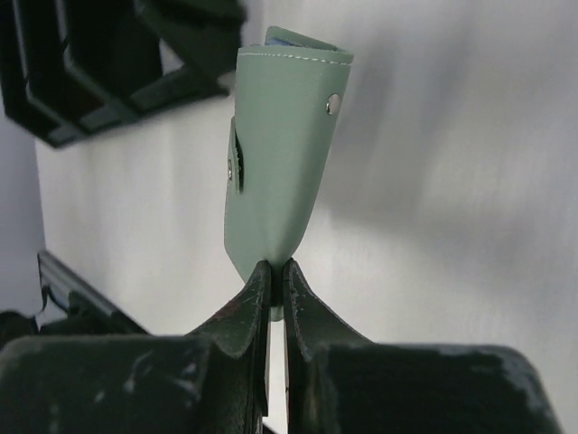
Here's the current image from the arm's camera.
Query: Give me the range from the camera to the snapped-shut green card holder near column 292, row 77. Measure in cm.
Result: 11.3
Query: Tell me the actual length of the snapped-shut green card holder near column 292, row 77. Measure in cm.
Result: 10.4
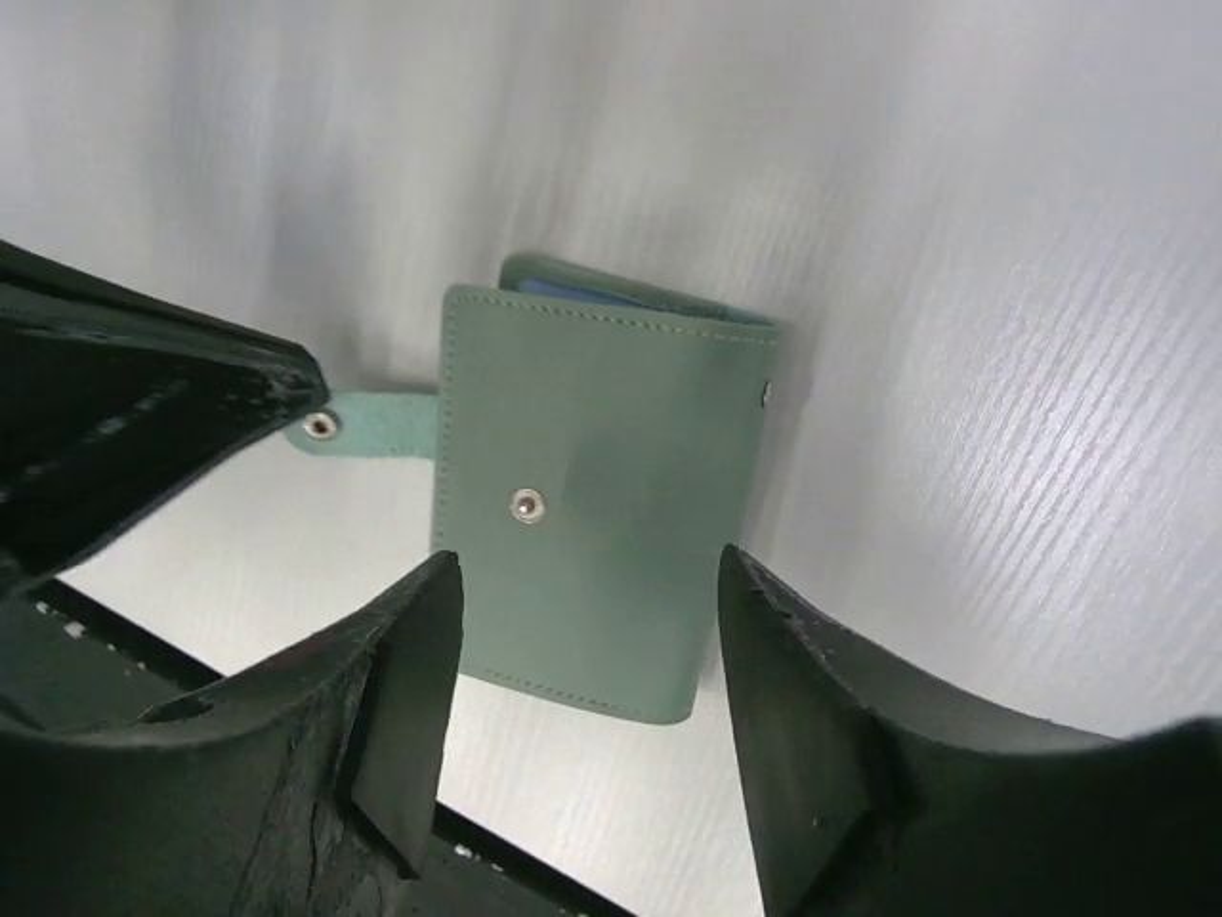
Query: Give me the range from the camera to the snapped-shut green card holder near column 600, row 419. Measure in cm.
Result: 18.0
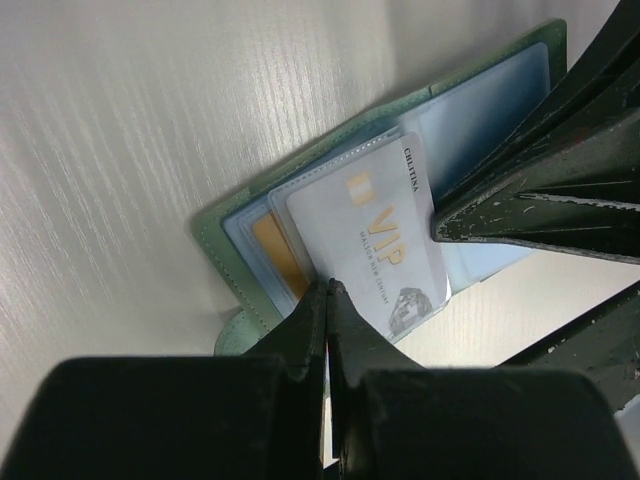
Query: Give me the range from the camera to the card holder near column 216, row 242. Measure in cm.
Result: 13.5
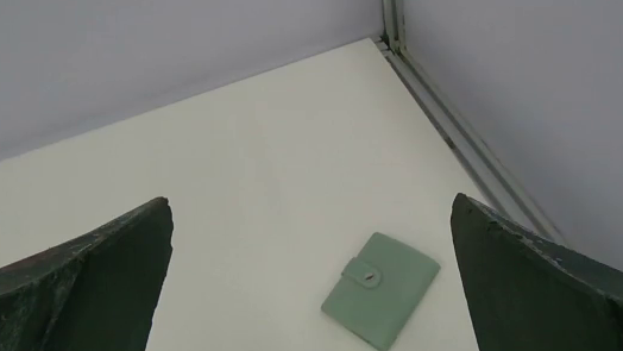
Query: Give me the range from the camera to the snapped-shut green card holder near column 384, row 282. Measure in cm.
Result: 47.3
